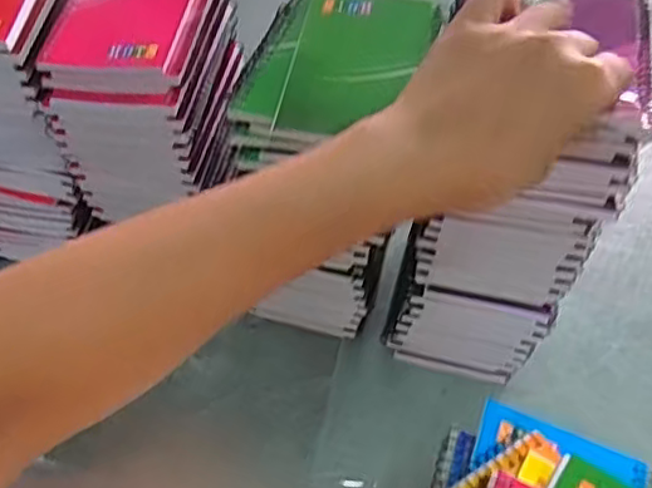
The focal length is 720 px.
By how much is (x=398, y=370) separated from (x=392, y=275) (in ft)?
0.242

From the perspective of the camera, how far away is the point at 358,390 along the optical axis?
1.772ft

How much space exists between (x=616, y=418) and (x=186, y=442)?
1.005 ft

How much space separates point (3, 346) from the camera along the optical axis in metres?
0.232

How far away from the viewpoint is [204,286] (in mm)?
271

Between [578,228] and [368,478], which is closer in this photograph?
[578,228]

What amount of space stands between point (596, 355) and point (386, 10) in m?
0.299

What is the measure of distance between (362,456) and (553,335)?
0.593 ft

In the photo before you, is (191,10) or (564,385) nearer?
(191,10)

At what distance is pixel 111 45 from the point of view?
1.417 feet

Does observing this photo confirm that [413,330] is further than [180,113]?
Yes

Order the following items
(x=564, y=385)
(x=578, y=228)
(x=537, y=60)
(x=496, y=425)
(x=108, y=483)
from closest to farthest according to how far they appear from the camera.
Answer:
1. (x=537, y=60)
2. (x=496, y=425)
3. (x=578, y=228)
4. (x=108, y=483)
5. (x=564, y=385)

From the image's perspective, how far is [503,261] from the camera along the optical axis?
45.8cm

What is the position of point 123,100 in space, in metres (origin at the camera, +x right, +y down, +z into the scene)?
(-0.127, -0.089, 0.440)

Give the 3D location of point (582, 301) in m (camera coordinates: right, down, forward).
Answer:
(0.198, 0.047, 0.596)

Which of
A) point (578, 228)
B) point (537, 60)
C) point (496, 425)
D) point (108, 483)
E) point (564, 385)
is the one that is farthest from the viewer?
point (564, 385)

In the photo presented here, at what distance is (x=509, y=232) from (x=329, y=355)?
0.188m

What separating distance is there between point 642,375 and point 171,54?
406 mm

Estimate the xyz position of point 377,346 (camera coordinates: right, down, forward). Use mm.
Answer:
(38, 81, 565)

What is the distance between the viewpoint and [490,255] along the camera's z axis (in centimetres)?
45.5

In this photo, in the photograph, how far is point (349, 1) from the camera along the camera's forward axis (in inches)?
18.48

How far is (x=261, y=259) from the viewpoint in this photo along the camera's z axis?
0.279 metres

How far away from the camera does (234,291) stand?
10.91 inches
